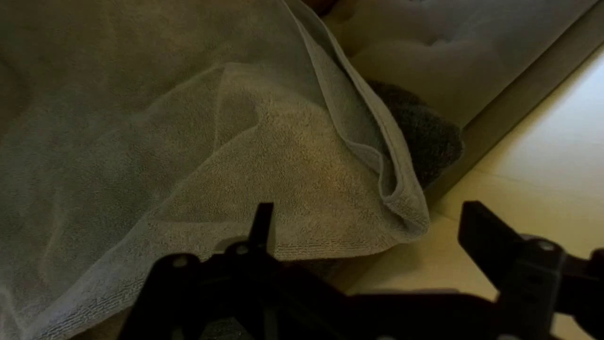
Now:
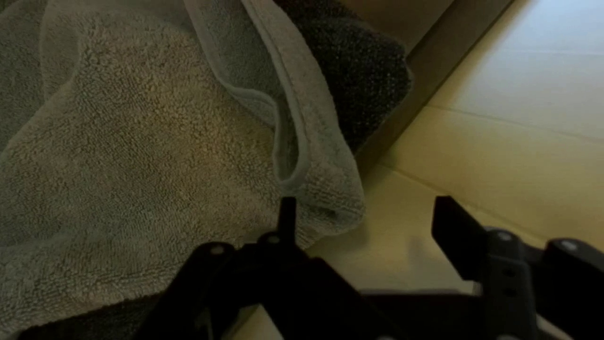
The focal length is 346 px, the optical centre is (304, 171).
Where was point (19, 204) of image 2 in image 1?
[205, 200]
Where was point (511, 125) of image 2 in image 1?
[539, 191]
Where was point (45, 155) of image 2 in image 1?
[227, 171]
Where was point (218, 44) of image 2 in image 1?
[341, 115]
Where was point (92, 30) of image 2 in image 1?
[269, 101]
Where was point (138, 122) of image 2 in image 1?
[289, 157]
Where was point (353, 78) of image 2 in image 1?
[423, 143]
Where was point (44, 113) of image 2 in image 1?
[231, 146]
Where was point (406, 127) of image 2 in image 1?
[454, 185]
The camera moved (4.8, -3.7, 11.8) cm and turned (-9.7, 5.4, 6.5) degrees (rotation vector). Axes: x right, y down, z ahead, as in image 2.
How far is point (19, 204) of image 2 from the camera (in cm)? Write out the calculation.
Match in image 1: (205, 200)
Lens distortion: small
With the camera's turn undone = (205, 200) rotated by (9.7, -5.4, -6.5) degrees = (170, 155)
Disparity in x = 170 - 19 = 151 px
Pixels from centre = 170 - 304 = -134 px
Depth = (focal length * move right - pixels from centre * move ahead) / disparity = (346 * 4.8 - (-134) * 11.8) / 151 = (1660.8 - (-1581.2)) / 151 = 3242 / 151 = 21.5 cm
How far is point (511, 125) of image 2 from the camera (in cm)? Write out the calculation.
Match in image 1: (539, 191)
Lens distortion: small
With the camera's turn undone = (539, 191) rotated by (9.7, -5.4, -6.5) degrees = (494, 109)
Disparity in x = 494 - 511 = -17 px
Pixels from centre = 494 - 304 = 190 px
Depth = (focal length * move right - pixels from centre * move ahead) / disparity = (346 * 4.8 - 190 * 11.8) / (-17) = (1660.8 - 2242) / (-17) = -581.2 / (-17) = 34.2 cm
